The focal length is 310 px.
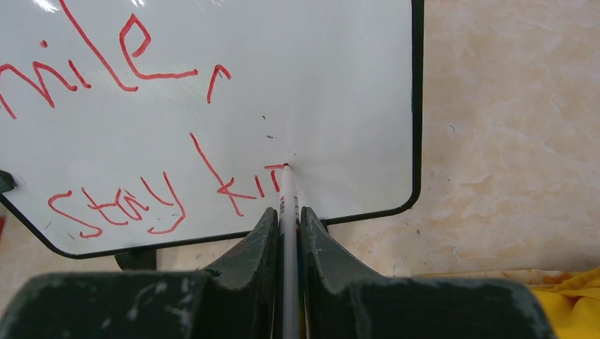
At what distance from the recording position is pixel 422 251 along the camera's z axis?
244 millimetres

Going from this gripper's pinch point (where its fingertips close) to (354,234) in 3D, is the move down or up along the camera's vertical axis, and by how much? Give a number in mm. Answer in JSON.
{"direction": "down", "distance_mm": 32}

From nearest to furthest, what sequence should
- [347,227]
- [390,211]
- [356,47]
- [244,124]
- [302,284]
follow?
[302,284]
[356,47]
[244,124]
[390,211]
[347,227]

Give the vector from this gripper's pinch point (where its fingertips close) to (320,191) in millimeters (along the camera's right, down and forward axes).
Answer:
(19, -6, 72)

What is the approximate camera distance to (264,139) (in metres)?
0.195

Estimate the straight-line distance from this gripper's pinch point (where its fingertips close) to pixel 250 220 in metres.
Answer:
0.096

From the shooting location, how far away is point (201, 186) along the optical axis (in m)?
0.216

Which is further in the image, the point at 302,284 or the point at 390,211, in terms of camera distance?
the point at 390,211

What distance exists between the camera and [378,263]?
246 millimetres

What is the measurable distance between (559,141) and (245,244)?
0.288 metres

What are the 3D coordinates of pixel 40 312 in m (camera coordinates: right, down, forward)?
(-0.027, 0.015, 0.031)

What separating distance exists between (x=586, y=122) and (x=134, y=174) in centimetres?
36.3

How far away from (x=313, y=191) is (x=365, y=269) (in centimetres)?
14.0

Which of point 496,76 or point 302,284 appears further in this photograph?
point 496,76

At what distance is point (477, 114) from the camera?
0.273 metres

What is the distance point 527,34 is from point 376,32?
22.9 cm

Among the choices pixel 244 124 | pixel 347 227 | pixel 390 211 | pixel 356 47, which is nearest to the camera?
pixel 356 47

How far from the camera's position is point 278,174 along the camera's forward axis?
8.34 inches

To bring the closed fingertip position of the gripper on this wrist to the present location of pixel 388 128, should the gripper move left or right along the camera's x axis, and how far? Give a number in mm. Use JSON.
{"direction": "right", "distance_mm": 60}

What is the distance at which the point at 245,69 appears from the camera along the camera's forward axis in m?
0.169

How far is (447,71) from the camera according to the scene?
28.9cm

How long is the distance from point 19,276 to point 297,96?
1.041ft

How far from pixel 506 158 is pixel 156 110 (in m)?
0.274

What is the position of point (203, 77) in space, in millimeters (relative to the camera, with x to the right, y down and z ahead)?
(-54, -53, 171)

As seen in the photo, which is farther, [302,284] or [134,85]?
[134,85]

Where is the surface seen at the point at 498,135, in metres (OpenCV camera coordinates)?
(0.173, -0.032, 0.265)

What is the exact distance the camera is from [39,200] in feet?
0.721
